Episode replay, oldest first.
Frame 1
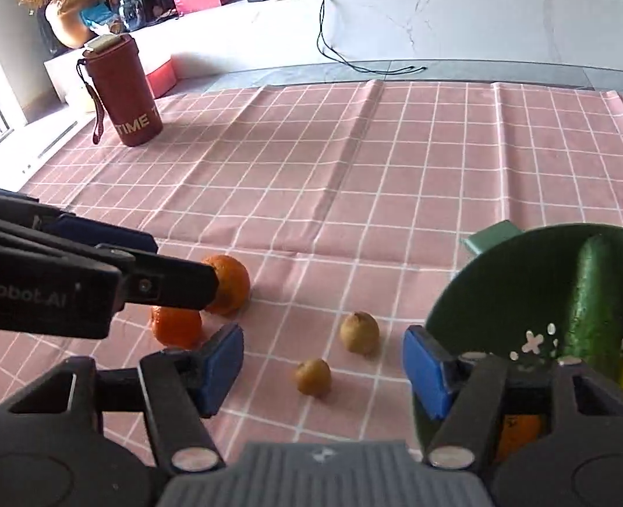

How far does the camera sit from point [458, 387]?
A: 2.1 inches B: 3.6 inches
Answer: B
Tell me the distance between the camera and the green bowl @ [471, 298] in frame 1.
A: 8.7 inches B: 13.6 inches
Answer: A
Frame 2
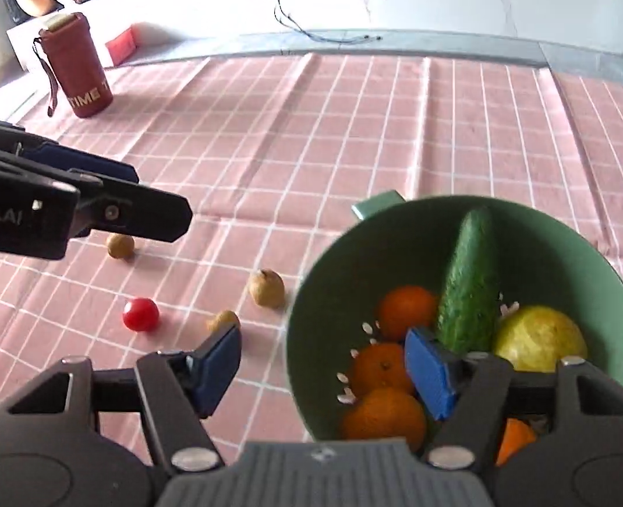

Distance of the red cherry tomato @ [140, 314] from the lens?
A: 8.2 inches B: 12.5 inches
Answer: B
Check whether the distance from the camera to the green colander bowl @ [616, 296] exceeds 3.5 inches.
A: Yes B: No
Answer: A
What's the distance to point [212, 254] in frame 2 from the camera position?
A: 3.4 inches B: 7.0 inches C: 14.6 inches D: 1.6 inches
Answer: C
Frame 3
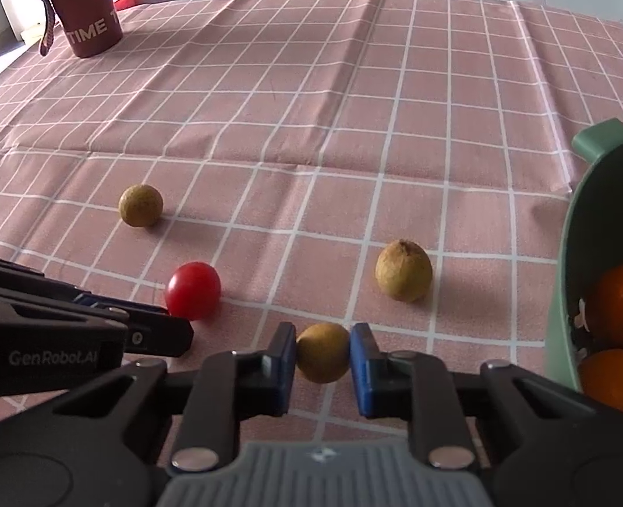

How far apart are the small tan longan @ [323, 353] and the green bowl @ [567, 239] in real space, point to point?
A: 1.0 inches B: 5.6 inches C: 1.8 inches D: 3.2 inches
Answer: D
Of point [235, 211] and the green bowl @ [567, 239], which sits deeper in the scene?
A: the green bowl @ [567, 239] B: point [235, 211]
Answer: B
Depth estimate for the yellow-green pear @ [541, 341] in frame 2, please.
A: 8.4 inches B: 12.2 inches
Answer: A
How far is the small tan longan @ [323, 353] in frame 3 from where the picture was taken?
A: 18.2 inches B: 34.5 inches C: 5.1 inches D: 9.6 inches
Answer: C
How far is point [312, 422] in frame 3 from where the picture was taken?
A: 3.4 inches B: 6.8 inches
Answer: B
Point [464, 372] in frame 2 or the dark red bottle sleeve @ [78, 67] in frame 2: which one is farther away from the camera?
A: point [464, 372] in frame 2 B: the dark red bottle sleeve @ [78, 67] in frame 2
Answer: B
